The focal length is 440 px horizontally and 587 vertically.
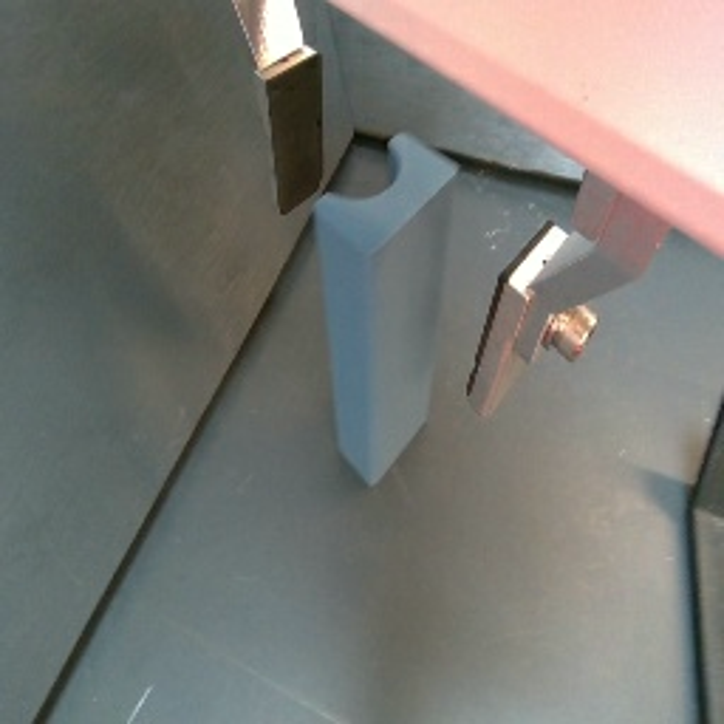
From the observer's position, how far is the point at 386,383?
15.6 cm

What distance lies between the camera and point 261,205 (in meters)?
0.244

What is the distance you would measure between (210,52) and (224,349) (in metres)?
0.121

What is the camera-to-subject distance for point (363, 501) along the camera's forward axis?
190 mm

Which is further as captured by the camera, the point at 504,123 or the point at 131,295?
the point at 504,123

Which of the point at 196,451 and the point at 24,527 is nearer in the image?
the point at 24,527

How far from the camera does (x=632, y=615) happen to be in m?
0.163

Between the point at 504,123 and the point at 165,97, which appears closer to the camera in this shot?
the point at 165,97

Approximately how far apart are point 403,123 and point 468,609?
233mm

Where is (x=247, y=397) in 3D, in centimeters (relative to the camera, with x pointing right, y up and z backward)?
(-5.2, -1.2, -21.7)

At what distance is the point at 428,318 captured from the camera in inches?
6.22

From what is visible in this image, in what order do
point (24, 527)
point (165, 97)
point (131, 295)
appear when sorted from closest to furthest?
point (24, 527), point (131, 295), point (165, 97)

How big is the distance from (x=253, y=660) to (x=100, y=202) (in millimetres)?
153

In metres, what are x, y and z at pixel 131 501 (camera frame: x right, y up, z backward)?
(-0.090, -0.041, -0.178)

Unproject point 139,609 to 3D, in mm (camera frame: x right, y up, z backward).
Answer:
(-84, -72, -172)

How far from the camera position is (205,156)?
223 millimetres

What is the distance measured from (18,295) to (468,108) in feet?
0.840

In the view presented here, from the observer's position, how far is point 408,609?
0.551ft

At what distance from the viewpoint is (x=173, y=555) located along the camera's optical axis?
0.595ft

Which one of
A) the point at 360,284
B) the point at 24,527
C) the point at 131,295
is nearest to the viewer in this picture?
the point at 360,284

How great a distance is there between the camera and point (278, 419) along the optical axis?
21.1 centimetres

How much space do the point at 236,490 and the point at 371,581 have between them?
0.066m

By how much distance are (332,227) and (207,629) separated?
124mm
